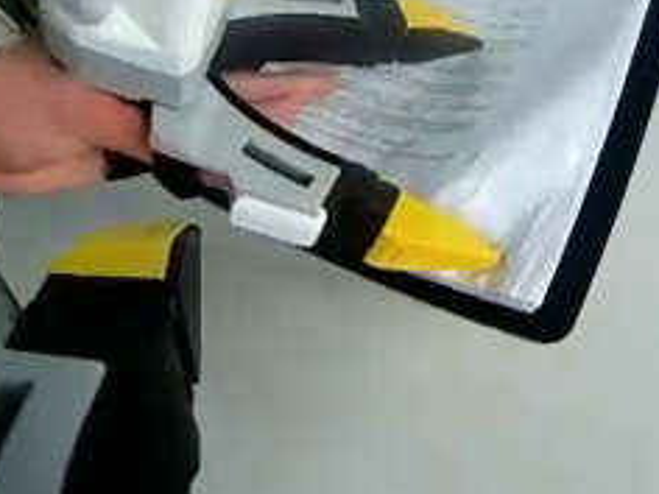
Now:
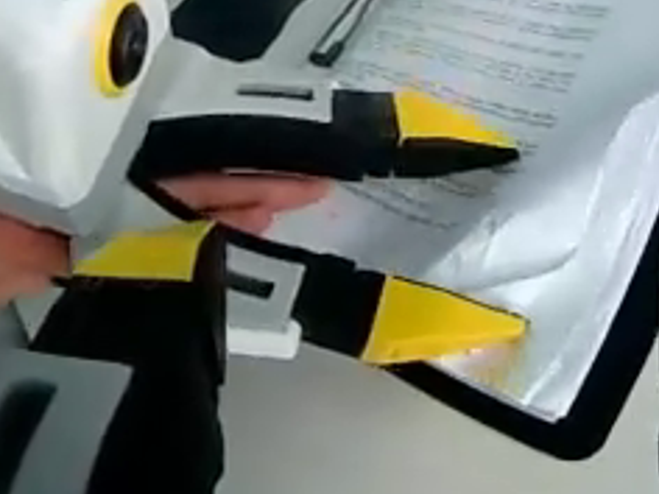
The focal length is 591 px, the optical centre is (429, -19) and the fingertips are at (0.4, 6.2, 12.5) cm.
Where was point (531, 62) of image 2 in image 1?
[491, 35]
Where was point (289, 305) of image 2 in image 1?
[322, 196]
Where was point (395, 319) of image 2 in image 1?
[400, 218]
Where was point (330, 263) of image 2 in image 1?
[354, 171]
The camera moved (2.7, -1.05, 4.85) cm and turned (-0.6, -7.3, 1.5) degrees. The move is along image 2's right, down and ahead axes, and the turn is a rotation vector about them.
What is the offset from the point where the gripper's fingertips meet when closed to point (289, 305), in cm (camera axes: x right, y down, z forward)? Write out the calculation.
Same point in image 1: (322, 196)
Lens distortion: too large to triangulate
Depth ≈ 13.8 cm
Right of the camera ≈ -3.8 cm
Down from the camera ≈ 8.7 cm
Offset = (right, down, depth) - fingertips = (-3.8, 8.7, 13.8) - (0.4, 6.2, 12.5) = (-4.2, 2.5, 1.3) cm
Between the fingers? no
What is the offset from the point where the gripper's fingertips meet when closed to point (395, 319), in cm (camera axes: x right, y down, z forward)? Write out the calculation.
Same point in image 1: (400, 218)
Lens distortion: too large to triangulate
Depth ≈ 14.2 cm
Right of the camera ≈ -0.9 cm
Down from the camera ≈ 9.2 cm
Offset = (right, down, depth) - fingertips = (-0.9, 9.2, 14.2) - (0.4, 6.2, 12.5) = (-1.3, 3.0, 1.7) cm
Between the fingers? no
